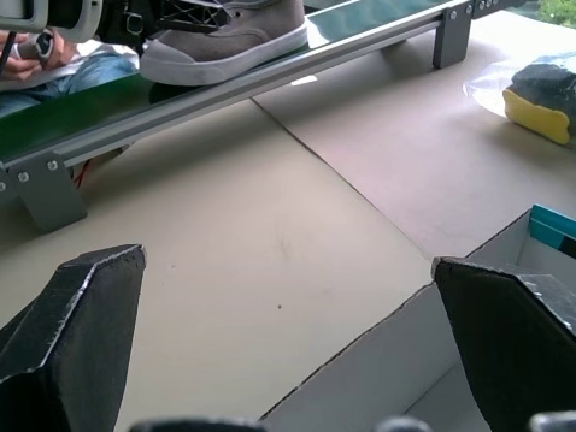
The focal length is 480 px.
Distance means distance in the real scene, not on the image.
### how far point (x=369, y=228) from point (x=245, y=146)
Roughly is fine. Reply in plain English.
I get 16 centimetres.

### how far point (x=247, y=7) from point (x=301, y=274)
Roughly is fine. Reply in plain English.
I get 24 centimetres.

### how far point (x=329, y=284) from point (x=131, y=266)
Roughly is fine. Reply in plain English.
I get 23 centimetres.

